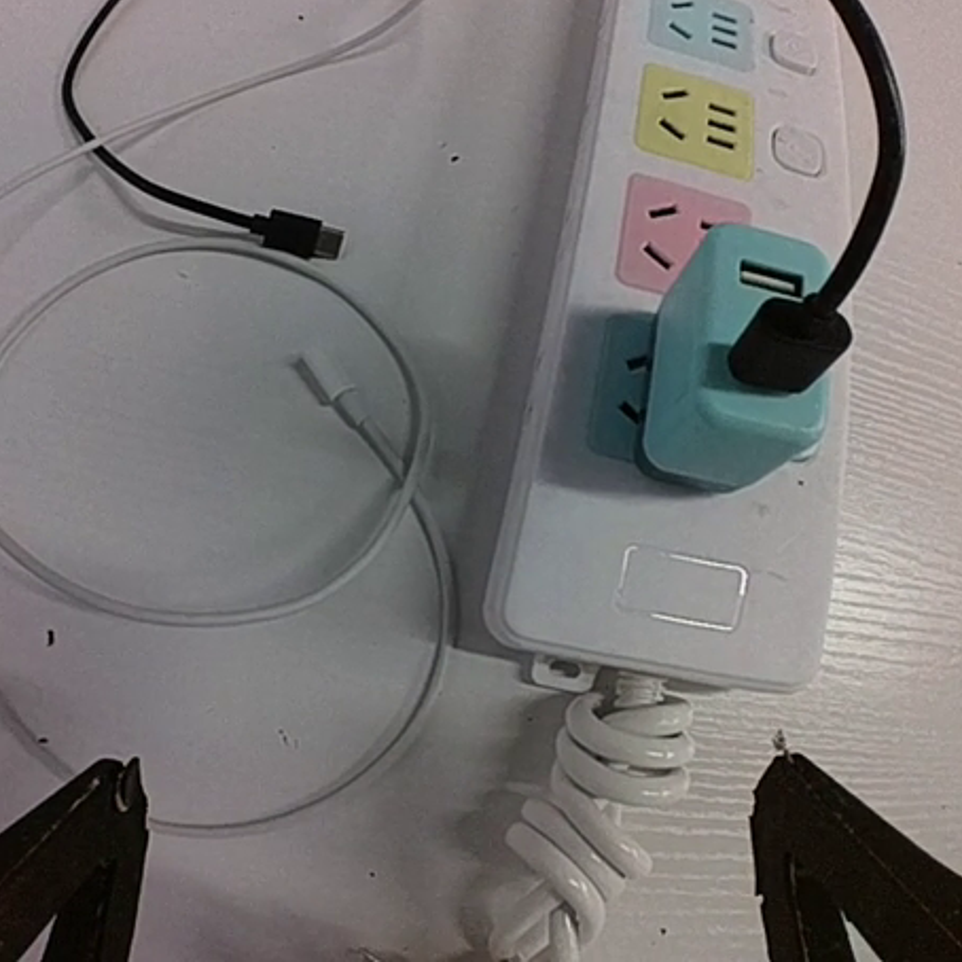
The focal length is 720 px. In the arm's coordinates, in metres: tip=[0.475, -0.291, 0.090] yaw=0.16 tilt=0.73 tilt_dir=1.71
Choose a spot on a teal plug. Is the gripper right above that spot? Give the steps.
Teal plug: at (719, 371)
Where the gripper would land: (444, 744)
Offset right in the image ≈ 0.045 m
Offset up in the image ≈ 0.067 m
Image right, in the arm's axes = (cos(yaw), sin(yaw)) = (cos(0.16), sin(0.16)) = (0.987, 0.159)
Image up, in the arm's axes = (-sin(yaw), cos(yaw)) = (-0.159, 0.987)
Move = offset right × image right + offset up × image up = 0.045 × (0.987, 0.159) + 0.067 × (-0.159, 0.987) = (0.034, 0.073) m
Goal = tip + move = (0.475, -0.291) + (0.034, 0.073) = (0.509, -0.218) m
Distance to move = √(0.034² + 0.073²) = 0.081 m
Lined up (within 0.02 m)? 0.081 ≥ 0.02, so no
